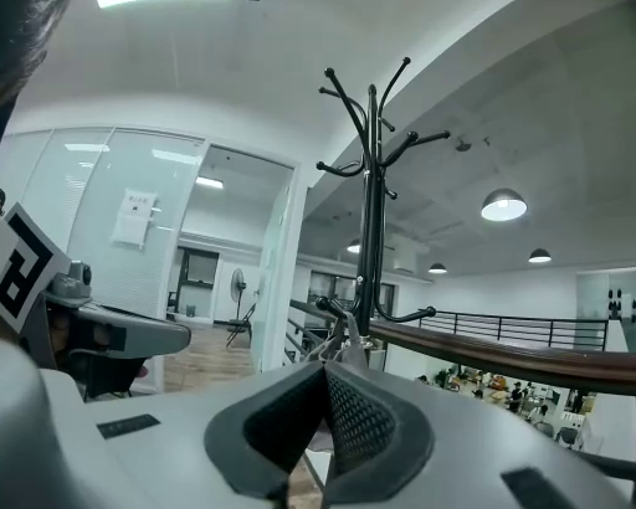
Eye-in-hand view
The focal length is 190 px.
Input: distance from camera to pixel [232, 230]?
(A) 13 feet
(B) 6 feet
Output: (A)
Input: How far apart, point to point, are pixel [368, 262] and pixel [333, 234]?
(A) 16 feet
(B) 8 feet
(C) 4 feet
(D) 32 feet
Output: (A)
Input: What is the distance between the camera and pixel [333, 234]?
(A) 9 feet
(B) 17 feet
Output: (B)
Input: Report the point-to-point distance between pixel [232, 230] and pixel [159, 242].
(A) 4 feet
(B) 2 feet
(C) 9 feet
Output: (C)
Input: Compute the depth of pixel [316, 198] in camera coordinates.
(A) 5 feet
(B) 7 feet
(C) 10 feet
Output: (B)
